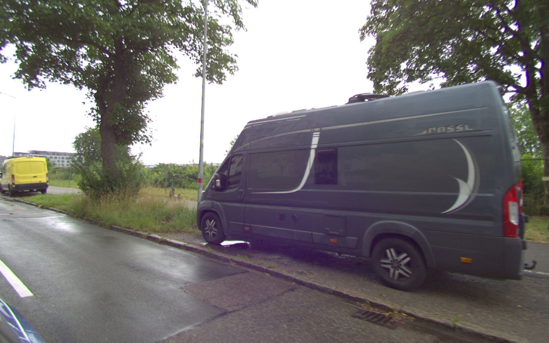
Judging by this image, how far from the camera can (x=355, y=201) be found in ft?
15.4

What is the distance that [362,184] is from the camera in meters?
4.67

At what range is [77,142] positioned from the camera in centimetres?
6436

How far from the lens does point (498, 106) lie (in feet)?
12.1

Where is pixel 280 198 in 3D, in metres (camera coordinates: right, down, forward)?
(0.11, 0.47, 5.58)

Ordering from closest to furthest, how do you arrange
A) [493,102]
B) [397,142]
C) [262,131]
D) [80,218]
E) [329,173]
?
[493,102] < [397,142] < [329,173] < [262,131] < [80,218]

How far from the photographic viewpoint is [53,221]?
939cm

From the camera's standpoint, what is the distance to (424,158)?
13.8 ft

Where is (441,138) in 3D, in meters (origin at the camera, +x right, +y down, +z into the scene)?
(2.11, -0.41, 4.04)

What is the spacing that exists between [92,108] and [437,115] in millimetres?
12812

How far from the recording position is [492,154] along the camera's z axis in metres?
3.68

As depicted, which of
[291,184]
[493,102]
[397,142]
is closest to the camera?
[493,102]

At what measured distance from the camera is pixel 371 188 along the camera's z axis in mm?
4572

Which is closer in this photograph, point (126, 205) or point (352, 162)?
point (352, 162)

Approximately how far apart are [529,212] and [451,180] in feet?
2.71

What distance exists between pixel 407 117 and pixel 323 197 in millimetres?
1691

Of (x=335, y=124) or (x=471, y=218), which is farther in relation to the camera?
(x=335, y=124)

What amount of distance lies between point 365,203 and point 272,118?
234 cm

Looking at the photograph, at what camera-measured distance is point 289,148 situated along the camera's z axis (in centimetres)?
550

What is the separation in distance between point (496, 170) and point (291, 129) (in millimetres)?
3032

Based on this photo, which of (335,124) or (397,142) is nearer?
(397,142)

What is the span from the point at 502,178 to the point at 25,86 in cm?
1551

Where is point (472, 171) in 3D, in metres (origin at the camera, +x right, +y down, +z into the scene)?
(2.35, 0.00, 3.81)
